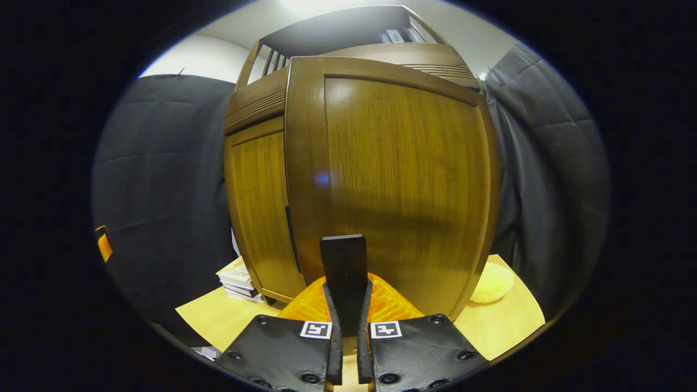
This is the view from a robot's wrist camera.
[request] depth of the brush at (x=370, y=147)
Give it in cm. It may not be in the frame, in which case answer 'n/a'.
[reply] n/a
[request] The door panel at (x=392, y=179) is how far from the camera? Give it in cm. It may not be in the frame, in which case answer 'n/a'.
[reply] 15 centimeters
